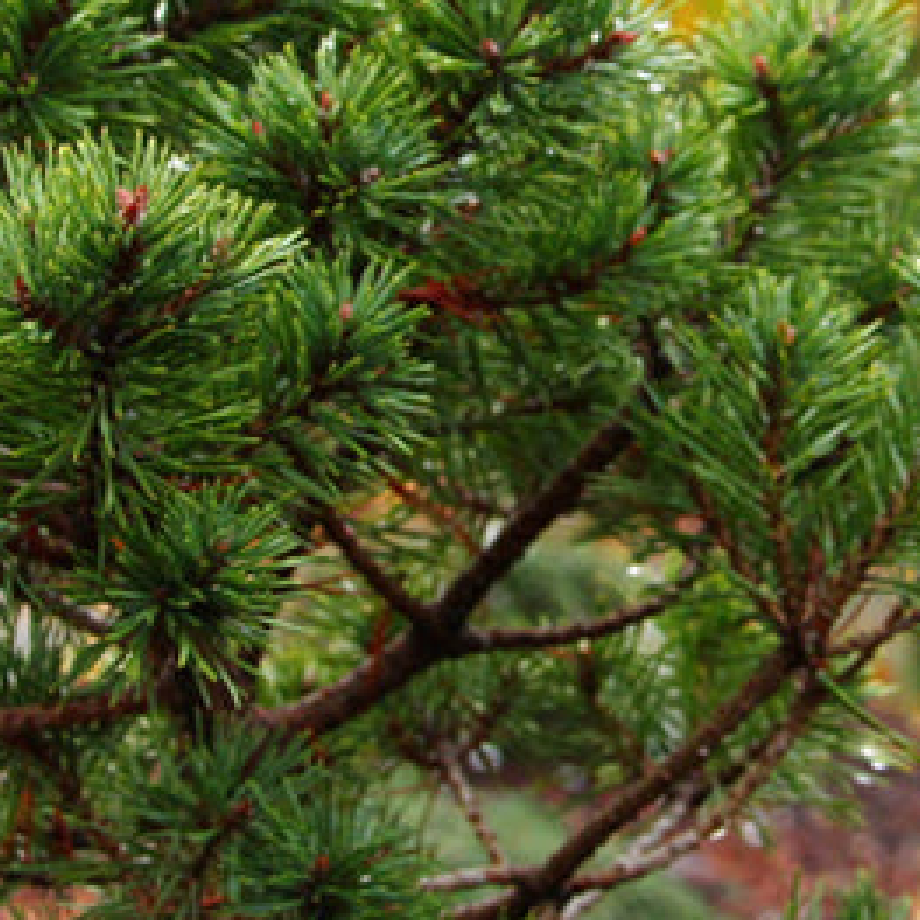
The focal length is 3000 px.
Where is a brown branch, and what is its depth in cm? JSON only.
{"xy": [453, 599], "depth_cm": 86.4}
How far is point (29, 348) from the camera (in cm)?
72.8
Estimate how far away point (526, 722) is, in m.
0.967
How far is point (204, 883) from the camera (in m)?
0.817
